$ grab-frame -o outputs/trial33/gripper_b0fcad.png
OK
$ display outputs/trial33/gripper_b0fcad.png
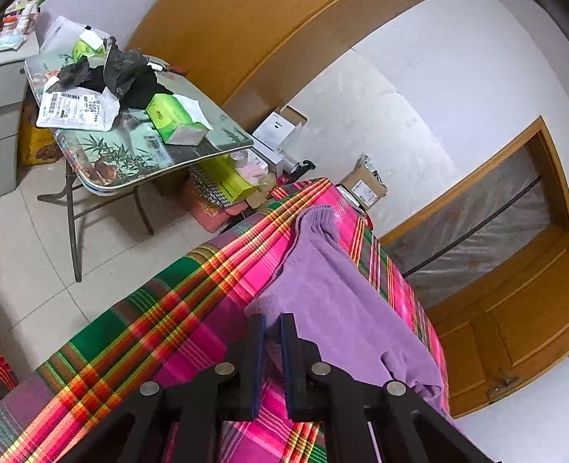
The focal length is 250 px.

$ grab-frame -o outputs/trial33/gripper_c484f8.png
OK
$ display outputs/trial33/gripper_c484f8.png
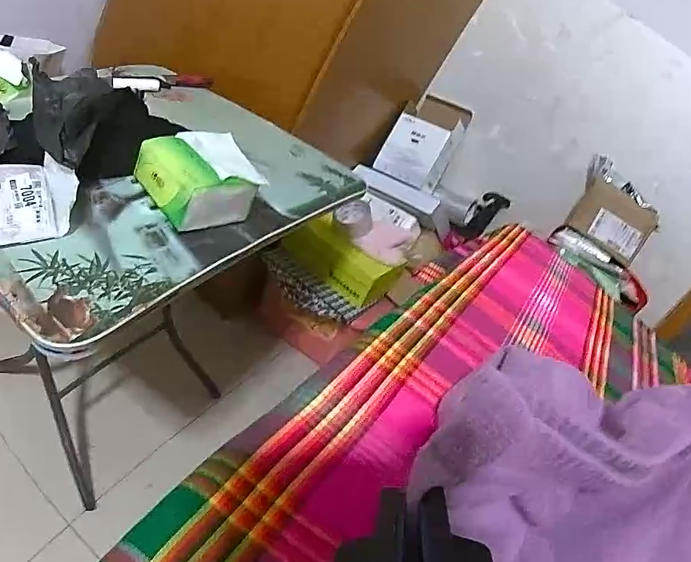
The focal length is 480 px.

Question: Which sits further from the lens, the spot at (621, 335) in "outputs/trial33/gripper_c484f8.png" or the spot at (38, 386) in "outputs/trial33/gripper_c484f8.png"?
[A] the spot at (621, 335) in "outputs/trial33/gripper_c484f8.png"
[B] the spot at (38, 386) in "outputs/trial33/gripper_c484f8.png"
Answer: [B] the spot at (38, 386) in "outputs/trial33/gripper_c484f8.png"

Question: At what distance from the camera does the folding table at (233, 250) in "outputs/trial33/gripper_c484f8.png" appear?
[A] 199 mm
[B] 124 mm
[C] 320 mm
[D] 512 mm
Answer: [D] 512 mm

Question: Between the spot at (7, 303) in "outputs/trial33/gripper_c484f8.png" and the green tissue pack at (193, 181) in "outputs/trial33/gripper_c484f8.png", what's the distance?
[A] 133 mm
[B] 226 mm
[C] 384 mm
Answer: [B] 226 mm

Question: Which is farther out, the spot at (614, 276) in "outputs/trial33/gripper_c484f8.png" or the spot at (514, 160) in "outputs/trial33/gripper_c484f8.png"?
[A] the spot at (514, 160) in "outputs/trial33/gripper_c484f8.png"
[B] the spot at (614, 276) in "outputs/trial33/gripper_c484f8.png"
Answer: [A] the spot at (514, 160) in "outputs/trial33/gripper_c484f8.png"

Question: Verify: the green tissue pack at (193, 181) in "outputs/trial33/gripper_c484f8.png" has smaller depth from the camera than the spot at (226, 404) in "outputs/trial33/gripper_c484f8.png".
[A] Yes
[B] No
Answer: [A] Yes

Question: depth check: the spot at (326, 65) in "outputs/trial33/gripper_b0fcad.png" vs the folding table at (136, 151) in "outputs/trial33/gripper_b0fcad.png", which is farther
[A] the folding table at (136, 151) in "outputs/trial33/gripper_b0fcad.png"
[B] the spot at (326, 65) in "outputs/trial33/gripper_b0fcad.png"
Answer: [B] the spot at (326, 65) in "outputs/trial33/gripper_b0fcad.png"

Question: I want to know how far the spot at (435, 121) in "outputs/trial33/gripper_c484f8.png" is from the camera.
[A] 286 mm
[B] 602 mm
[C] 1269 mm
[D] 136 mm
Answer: [C] 1269 mm

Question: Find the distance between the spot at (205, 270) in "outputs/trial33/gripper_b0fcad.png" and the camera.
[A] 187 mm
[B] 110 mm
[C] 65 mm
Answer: [A] 187 mm

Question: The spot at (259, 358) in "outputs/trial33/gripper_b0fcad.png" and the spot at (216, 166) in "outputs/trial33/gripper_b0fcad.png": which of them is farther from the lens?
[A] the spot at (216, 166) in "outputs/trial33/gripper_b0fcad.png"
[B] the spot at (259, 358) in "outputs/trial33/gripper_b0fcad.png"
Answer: [A] the spot at (216, 166) in "outputs/trial33/gripper_b0fcad.png"

